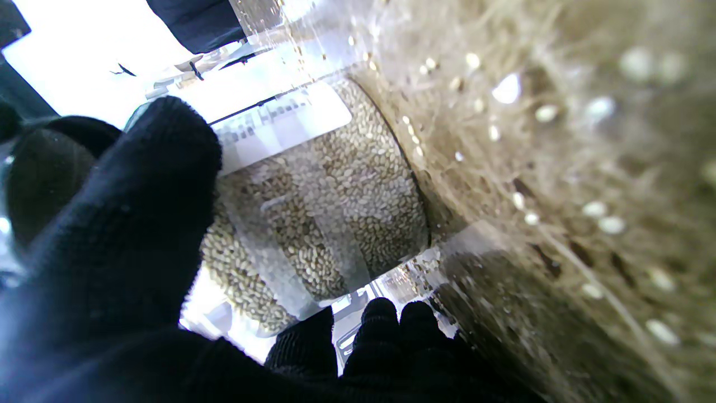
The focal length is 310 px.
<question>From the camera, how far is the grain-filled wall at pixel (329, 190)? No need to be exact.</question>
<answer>0.09m</answer>
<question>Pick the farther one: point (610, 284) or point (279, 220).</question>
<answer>Point (279, 220)</answer>
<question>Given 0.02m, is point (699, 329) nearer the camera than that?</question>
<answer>No</answer>
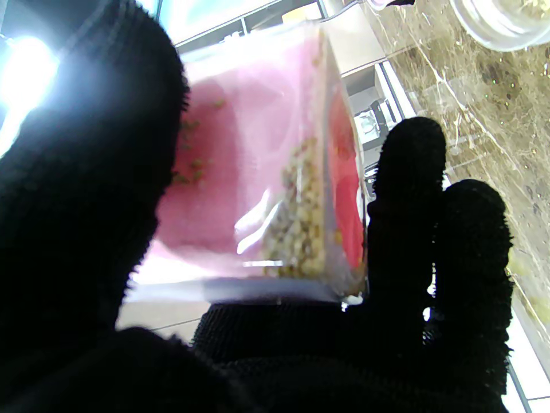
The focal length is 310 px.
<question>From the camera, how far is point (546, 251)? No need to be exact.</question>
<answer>0.29m</answer>
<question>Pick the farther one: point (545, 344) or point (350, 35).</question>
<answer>Point (350, 35)</answer>
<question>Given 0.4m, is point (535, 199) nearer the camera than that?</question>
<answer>Yes</answer>
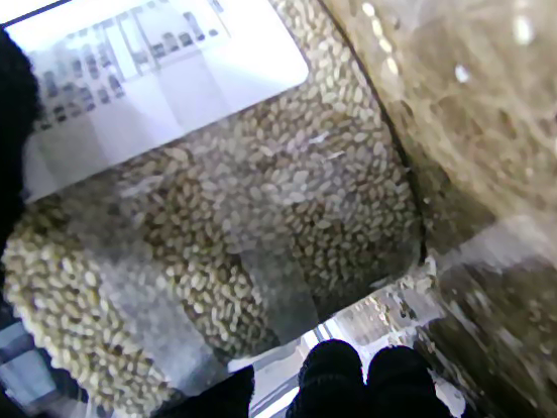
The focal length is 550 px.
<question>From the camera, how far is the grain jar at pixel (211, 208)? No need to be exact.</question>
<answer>0.09m</answer>
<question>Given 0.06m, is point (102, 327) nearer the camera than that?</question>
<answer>No</answer>
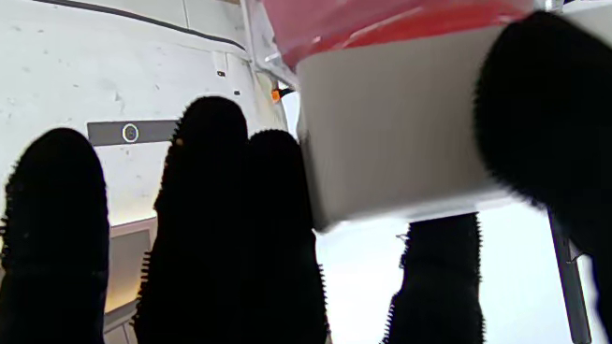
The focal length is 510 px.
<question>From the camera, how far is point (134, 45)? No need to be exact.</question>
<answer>0.83m</answer>
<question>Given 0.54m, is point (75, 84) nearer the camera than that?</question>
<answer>No</answer>
